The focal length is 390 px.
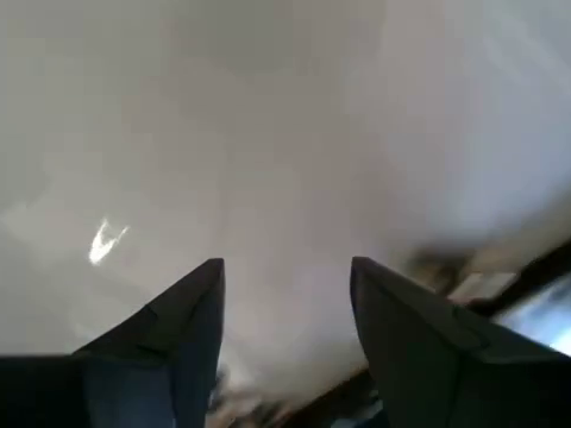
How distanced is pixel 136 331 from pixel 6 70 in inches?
7.32

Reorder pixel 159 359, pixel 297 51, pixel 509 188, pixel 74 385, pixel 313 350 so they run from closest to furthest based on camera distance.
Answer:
pixel 74 385, pixel 159 359, pixel 297 51, pixel 509 188, pixel 313 350

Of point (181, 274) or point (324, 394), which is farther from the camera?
point (324, 394)

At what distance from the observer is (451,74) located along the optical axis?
0.616ft

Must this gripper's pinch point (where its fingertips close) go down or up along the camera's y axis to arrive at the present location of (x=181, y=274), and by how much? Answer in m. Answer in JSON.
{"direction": "down", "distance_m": 0.022}

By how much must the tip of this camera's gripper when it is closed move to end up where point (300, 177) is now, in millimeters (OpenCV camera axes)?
(7, -38, 107)

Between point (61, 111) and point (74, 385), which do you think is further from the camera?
point (61, 111)

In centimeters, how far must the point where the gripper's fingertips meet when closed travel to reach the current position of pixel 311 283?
15.5

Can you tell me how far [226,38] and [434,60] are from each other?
9.7 cm

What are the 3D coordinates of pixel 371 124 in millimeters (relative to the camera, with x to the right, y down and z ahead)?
(43, -46, 200)

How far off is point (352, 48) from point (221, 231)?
0.410 ft

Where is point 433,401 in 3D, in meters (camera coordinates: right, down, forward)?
(0.026, 0.033, 0.070)

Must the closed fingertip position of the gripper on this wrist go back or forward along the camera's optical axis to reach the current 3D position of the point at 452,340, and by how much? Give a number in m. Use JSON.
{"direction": "back", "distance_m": 0.045}

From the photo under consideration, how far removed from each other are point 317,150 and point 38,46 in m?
0.146

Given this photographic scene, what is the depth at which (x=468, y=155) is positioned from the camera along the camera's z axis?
0.211 m

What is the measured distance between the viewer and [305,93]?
190 millimetres

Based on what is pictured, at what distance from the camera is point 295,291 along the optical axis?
26.5 centimetres

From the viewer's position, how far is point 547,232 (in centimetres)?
24.0

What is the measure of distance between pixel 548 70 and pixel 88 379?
0.734 ft

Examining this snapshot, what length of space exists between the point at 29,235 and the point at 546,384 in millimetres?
271

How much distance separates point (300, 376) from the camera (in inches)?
12.54

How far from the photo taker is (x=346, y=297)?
269mm

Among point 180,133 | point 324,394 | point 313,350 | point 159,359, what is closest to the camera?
point 159,359

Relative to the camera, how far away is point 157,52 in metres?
0.177

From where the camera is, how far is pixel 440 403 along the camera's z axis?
6.8 centimetres

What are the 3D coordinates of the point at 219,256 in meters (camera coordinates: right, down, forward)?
(-0.043, 0.027, 0.247)
